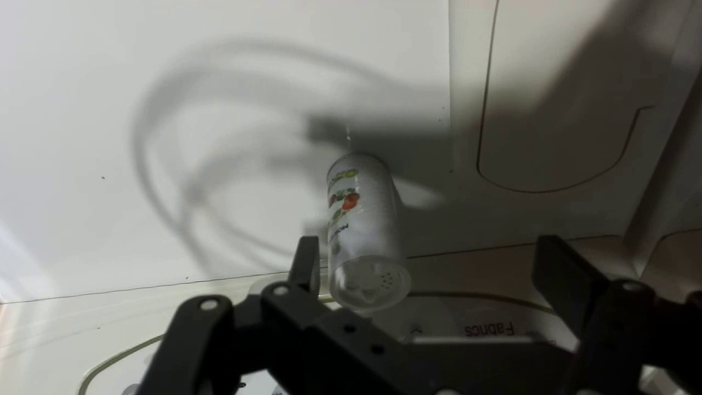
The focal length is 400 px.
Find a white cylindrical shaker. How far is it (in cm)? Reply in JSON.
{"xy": [362, 219], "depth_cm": 20.5}
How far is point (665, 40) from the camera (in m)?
0.208
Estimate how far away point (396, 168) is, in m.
0.256
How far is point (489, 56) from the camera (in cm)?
20.8
